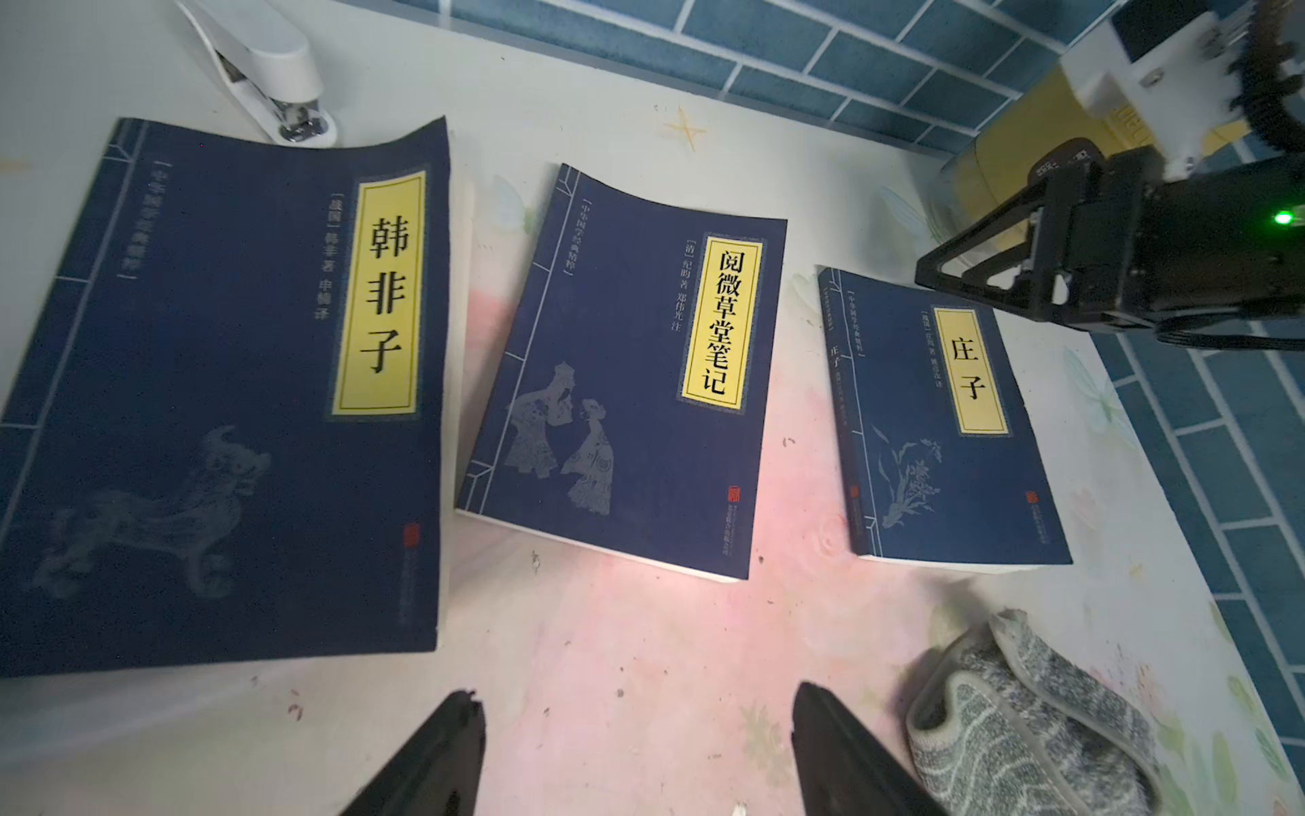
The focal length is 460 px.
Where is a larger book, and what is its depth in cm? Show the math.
Location: (232, 397)
Edges: (224, 663), (225, 137)
Apparent size = sqrt((225 - 224)^2 + (663 - 137)^2) = 526 px
Actual size: about 17.9 cm
Depth = focal length * actual size / apparent size = 460 * 17.9 / 526 = 15.7 cm
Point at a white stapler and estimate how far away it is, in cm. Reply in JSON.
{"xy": [269, 71], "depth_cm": 16.6}
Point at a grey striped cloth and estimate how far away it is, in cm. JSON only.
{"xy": [1023, 729], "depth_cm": 23.8}
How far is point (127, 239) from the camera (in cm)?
15.9
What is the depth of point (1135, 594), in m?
0.367
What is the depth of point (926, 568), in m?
0.280
